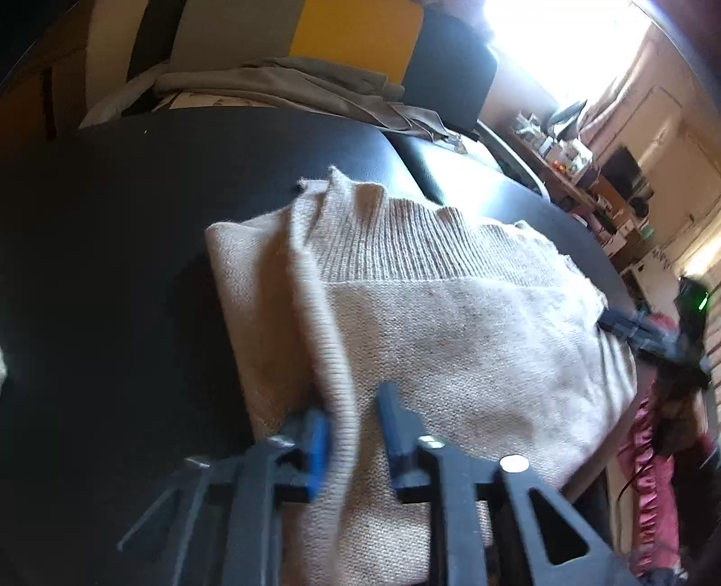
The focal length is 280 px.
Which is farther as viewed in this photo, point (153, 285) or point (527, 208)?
point (527, 208)

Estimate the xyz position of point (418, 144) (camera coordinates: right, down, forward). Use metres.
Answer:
(0.099, -0.265, 0.370)

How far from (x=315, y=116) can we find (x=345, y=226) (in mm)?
268

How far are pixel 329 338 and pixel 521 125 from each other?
4.944 ft

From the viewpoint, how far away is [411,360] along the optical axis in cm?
13.7

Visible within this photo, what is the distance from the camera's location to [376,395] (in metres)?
0.12

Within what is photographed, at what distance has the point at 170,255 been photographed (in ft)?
0.48

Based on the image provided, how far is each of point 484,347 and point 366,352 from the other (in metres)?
0.07

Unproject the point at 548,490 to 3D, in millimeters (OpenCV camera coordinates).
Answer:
(55, 50, 52)

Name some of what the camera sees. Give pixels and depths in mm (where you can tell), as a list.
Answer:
- black table (113, 226)
- beige knit sweater (451, 343): 148 mm

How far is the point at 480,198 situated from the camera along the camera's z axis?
34.7 cm

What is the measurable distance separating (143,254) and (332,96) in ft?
2.04

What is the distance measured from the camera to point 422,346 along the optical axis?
14.3cm

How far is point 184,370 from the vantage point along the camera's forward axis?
11.9cm

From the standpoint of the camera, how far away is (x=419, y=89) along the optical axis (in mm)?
679

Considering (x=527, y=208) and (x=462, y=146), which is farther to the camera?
(x=462, y=146)

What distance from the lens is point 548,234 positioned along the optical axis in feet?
1.32
